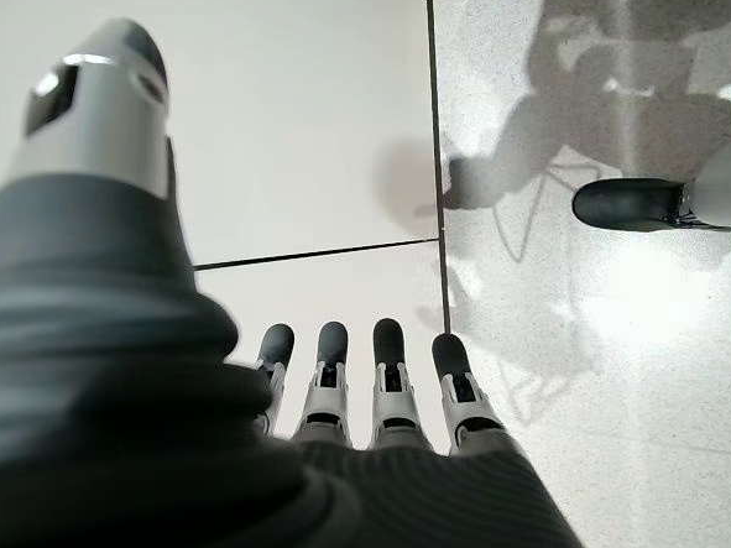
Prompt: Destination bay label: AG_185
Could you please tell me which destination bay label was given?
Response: The destination bay label is AG_185.

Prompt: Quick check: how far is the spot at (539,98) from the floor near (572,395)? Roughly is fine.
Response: 0.51 metres

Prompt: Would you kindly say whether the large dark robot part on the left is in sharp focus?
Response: No, the large dark robot part on the left is blurry.

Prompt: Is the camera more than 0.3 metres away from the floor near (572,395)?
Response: yep

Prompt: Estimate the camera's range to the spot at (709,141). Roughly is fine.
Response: 0.54 metres

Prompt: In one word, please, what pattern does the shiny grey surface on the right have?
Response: Speckled

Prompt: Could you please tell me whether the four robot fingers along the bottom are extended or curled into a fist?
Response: The four robot fingers are extended.

